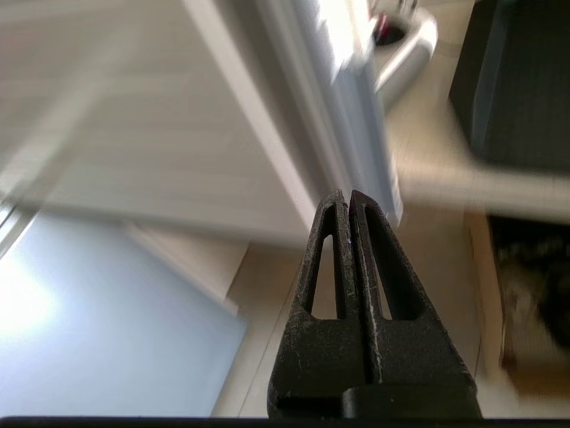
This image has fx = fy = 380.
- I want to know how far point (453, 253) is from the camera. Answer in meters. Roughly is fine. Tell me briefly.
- 1.22 m, roughly.
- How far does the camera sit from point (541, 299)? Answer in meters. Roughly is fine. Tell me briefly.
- Depth: 1.03 m.
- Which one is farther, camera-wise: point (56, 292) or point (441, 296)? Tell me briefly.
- Point (441, 296), it's more distant.
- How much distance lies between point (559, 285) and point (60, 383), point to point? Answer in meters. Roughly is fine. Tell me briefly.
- It comes to 1.22 m.
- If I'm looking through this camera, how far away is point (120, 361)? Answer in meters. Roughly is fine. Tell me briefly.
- Approximately 0.84 m.
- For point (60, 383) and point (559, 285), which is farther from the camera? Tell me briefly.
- Point (559, 285), it's more distant.
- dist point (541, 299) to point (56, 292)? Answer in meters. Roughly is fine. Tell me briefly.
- They're about 1.17 m apart.
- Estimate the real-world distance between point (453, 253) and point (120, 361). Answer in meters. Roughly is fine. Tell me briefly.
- Around 0.99 m.
